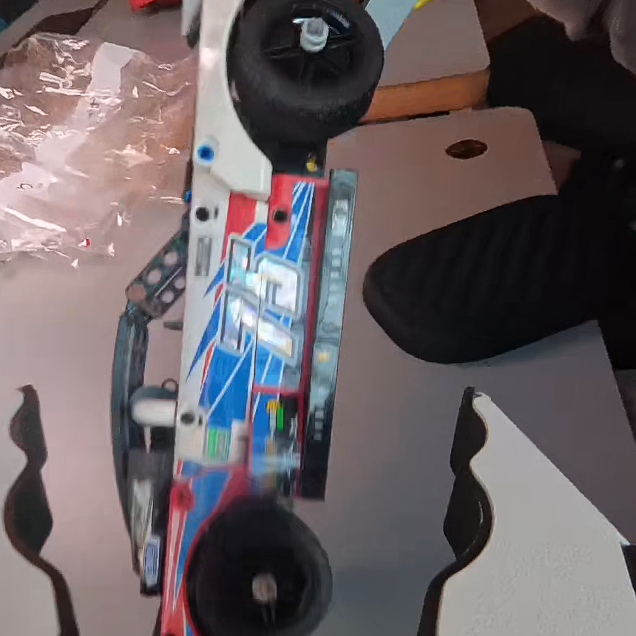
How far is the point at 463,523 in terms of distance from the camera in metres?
0.102

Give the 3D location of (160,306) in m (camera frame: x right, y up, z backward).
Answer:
(-0.053, 0.002, -0.197)

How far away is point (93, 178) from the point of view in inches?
23.58

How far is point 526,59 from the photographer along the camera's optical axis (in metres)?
1.302

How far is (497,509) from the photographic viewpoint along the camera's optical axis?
3.67 inches

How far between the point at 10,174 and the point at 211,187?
0.517 metres

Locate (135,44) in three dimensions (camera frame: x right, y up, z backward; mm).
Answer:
(-269, 375, -931)

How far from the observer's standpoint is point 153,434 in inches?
7.38

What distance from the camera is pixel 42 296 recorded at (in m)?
0.524

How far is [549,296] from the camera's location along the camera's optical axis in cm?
41.0

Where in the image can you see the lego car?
[248,346]

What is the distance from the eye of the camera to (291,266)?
184mm

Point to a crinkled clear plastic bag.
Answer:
[33,162]

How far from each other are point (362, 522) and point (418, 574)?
41 mm
